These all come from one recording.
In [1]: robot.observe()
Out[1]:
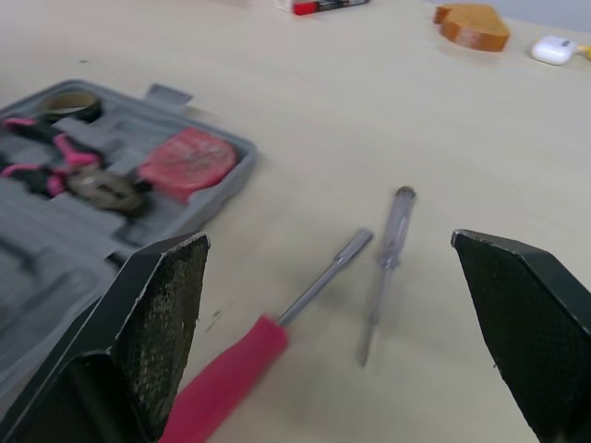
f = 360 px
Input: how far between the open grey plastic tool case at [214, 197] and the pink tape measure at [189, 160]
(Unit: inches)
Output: 1.4
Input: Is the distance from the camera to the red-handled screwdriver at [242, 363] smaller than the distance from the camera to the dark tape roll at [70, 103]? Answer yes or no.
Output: Yes.
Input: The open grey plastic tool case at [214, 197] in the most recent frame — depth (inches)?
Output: 8.9
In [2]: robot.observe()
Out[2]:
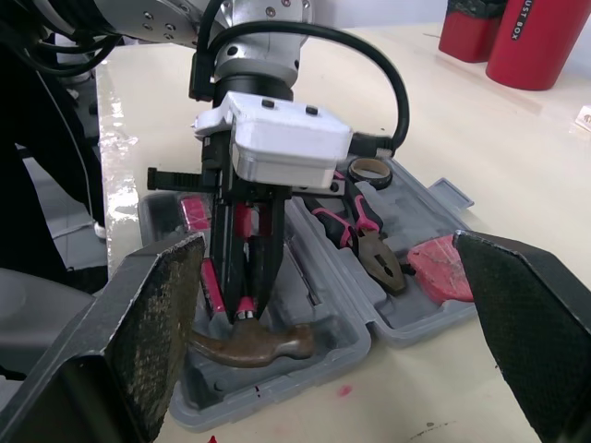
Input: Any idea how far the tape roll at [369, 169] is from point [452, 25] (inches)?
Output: 17.3
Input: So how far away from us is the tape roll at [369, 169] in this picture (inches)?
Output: 14.1
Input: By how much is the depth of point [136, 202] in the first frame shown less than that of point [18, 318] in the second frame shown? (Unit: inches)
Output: 3.9
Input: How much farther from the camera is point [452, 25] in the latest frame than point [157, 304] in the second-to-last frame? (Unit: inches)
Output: 21.8
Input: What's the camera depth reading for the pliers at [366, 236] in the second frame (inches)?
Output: 11.0
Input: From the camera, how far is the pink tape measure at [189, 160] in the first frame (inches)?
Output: 9.5
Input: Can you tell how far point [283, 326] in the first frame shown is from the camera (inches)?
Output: 7.4
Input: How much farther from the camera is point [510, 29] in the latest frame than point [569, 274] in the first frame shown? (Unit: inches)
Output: 17.4
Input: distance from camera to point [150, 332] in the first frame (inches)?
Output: 2.5
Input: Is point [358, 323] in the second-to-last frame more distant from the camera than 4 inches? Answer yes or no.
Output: Yes.
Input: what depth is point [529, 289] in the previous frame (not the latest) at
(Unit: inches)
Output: 2.7
